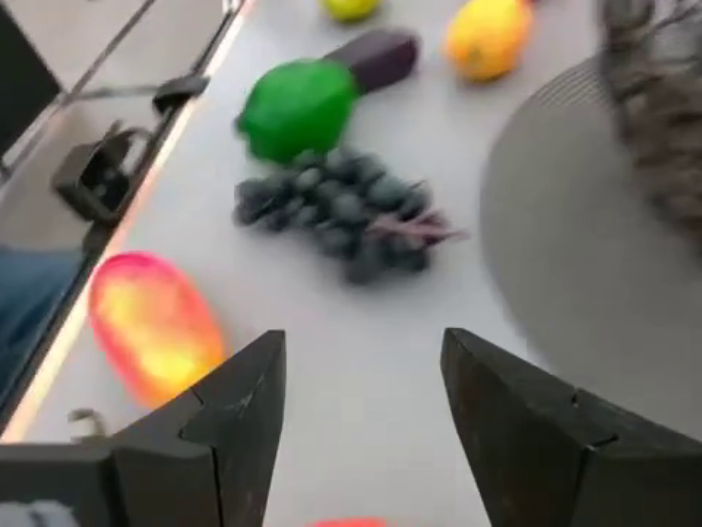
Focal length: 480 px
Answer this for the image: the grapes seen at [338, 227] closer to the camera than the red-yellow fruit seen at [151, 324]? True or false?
false
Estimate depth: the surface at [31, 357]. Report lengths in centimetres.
29.7 cm, roughly.
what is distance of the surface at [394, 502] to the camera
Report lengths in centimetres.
It's 21.2 cm away.
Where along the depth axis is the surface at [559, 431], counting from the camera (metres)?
Depth: 0.065 m.
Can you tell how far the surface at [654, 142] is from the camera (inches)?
Somewhere near 7.6 in.
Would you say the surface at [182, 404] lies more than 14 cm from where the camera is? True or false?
false
